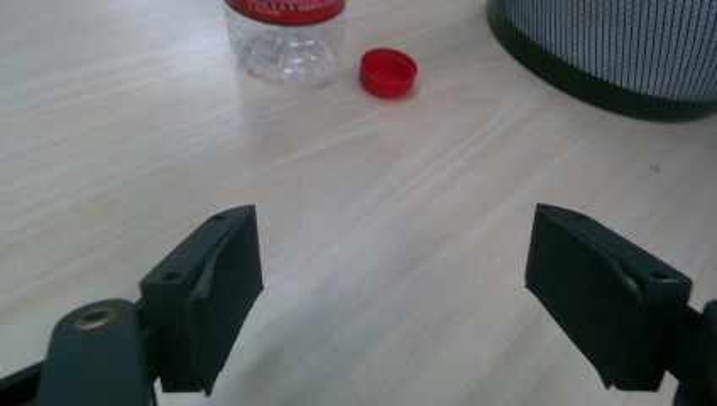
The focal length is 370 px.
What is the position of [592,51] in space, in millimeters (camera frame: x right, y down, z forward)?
(136, -88, 211)

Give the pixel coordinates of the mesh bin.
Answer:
[609, 51]

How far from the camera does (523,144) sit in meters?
0.204

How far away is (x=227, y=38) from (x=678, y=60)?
25.5 cm

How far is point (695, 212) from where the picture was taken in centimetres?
19.3

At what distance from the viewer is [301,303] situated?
13.8 cm

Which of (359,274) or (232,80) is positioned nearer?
(359,274)

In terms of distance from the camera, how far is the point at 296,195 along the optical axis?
0.165 m

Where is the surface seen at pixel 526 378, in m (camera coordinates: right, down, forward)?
(0.062, 0.064, 0.134)

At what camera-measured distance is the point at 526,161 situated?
197 millimetres

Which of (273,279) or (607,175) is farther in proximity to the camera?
(607,175)

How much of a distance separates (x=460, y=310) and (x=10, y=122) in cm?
21.5

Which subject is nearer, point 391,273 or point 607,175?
point 391,273

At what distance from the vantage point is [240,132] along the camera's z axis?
0.593 ft

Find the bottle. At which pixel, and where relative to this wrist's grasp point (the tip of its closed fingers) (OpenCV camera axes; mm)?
(284, 39), offset (-46, -89, 69)

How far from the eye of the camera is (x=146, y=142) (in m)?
0.170

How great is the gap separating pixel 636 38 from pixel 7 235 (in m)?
0.305

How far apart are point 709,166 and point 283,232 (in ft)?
0.813

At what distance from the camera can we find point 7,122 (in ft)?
0.545
